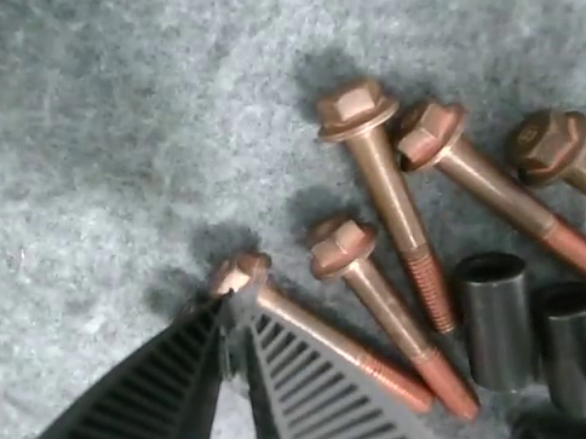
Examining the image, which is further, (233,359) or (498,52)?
(498,52)

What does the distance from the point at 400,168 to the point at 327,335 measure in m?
0.05

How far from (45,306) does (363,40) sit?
0.12m

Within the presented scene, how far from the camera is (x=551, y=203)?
15.1 centimetres

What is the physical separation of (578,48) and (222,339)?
0.11 m

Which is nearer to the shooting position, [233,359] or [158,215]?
[233,359]

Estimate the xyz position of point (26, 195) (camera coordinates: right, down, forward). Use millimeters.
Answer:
(-73, -7, 147)

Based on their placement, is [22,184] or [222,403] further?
[222,403]

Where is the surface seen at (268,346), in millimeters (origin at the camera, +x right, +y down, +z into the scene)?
(-5, 26, 109)

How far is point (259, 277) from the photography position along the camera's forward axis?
0.468 feet

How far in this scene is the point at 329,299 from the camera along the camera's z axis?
158 mm

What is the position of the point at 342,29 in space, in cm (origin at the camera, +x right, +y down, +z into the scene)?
(1.2, -4.7, 13.8)

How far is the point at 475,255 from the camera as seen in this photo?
15.5 centimetres

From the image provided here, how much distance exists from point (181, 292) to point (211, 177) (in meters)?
0.04

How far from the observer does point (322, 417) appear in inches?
3.50

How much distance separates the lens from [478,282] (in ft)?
0.47

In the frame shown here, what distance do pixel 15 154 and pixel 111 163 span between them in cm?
2.6

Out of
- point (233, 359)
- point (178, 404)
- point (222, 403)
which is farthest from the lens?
point (222, 403)

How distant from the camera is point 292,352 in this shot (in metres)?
0.11

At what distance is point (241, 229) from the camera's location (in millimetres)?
151

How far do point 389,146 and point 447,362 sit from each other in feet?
0.21

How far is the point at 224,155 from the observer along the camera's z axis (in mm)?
145

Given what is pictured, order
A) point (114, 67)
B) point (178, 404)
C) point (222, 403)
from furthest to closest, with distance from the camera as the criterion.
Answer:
point (222, 403) → point (114, 67) → point (178, 404)
